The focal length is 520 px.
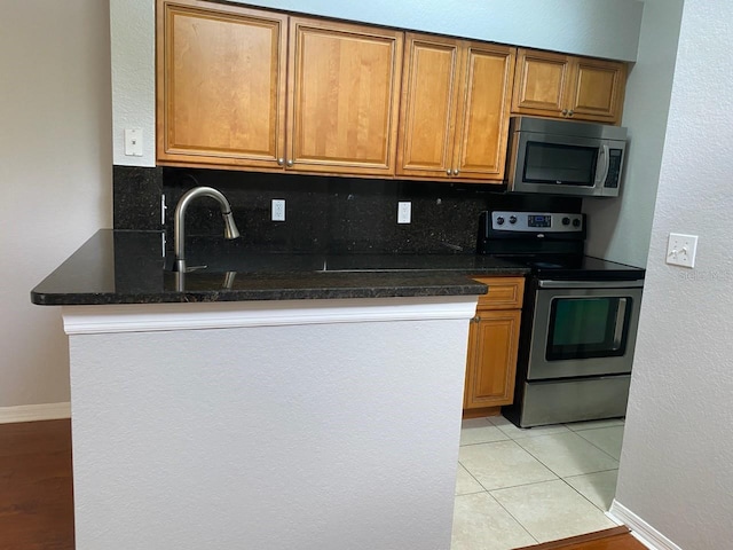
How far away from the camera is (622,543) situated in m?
1.98

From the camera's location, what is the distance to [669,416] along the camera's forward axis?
1.92m

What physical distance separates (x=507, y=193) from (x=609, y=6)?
117 cm

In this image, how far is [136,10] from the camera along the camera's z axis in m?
2.26

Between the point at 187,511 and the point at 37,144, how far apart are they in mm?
2055

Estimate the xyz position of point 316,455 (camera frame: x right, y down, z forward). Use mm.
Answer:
(-137, 498, 1445)

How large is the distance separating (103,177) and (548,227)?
259 cm

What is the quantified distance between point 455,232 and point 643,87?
53.5 inches

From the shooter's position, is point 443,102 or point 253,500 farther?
point 443,102

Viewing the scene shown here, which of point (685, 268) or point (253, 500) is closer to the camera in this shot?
point (253, 500)

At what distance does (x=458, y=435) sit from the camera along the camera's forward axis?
62.1 inches

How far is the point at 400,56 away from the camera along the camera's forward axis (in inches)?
106

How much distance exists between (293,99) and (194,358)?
165cm

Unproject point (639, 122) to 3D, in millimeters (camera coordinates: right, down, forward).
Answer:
(1608, -900, 3084)

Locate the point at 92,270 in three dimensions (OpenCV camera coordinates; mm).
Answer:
(-722, -11, 1379)

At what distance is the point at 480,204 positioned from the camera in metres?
3.29

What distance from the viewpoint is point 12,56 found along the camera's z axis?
244 centimetres

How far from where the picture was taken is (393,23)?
8.52ft

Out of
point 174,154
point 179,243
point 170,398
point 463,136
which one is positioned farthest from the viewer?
point 463,136

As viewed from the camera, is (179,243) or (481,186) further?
(481,186)

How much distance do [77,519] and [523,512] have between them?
165cm

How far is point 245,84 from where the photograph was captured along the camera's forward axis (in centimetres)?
247

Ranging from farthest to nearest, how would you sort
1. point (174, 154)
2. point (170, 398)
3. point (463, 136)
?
point (463, 136) → point (174, 154) → point (170, 398)
